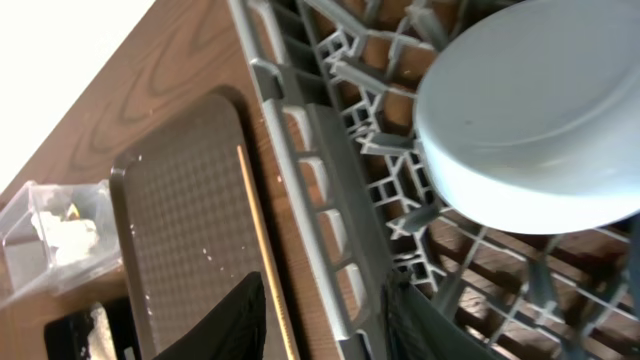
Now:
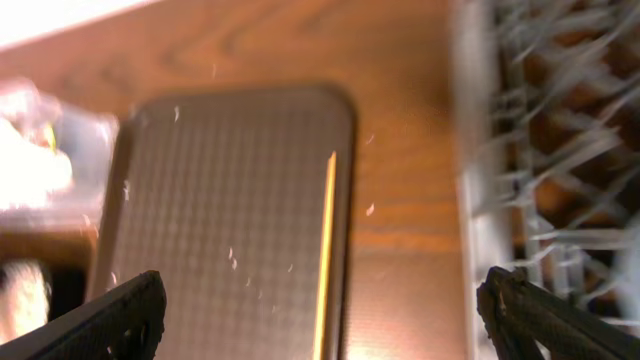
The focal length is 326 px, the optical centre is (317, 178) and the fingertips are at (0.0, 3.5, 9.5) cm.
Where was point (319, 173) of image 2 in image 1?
[236, 163]
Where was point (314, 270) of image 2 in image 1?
[256, 242]
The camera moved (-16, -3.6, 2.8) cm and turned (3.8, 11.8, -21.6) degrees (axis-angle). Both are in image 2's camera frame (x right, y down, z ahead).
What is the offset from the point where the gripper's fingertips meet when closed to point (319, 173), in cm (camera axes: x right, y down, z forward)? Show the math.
In image 1: (236, 163)
Lens distortion: small
Corrected for the turn = (236, 163) rotated by (-3.8, -11.8, 21.6) degrees = (170, 140)
Shift in x = 170 − 319 = -149 px
Pixels from centre = 170 − 317 = -147 px
Depth = (focal length × move right − pixels from centre × move ahead) ÷ shift = (326 × (-16) − (-147) × 2.8) ÷ (-149) = (-5216 − (-411.6)) ÷ (-149) = -4804.4 ÷ (-149) = 32.2 cm
Right of the camera = (x − centre x) × depth ÷ focal length = (319 − 317) × 32.2 ÷ 326 = 0.2 cm
Down from the camera = (y − centre y) × depth ÷ focal length = (173 − 178) × 32.2 ÷ 326 = -0.5 cm
From the fingertips = (right, down, depth) − fingertips = (0.2, -0.5, 32.2) − (0.0, 3.5, 9.5) = (0.2, -4.0, 22.7) cm
Between the fingers? no
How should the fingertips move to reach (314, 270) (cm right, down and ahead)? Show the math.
In image 1: (256, 242)
Lens distortion: small
Corrected for the turn = (256, 242) rotated by (-3.8, -11.8, 21.6) degrees = (157, 227)
Shift in x = 157 − 314 = -157 px
Pixels from centre = 157 − 317 = -160 px
Depth = (focal length × move right − pixels from centre × move ahead) ÷ shift = (326 × (-16) − (-160) × 2.8) ÷ (-157) = (-5216 − (-448)) ÷ (-157) = -4768 ÷ (-157) = 30.4 cm
Right of the camera = (x − centre x) × depth ÷ focal length = (314 − 317) × 30.4 ÷ 326 = -0.3 cm
Down from the camera = (y − centre y) × depth ÷ focal length = (270 − 178) × 30.4 ÷ 326 = 8.6 cm
From the fingertips = (right, down, depth) − fingertips = (-0.3, 8.6, 30.4) − (0.0, 3.5, 9.5) = (-0.3, 5.1, 20.9) cm
Between the fingers? no
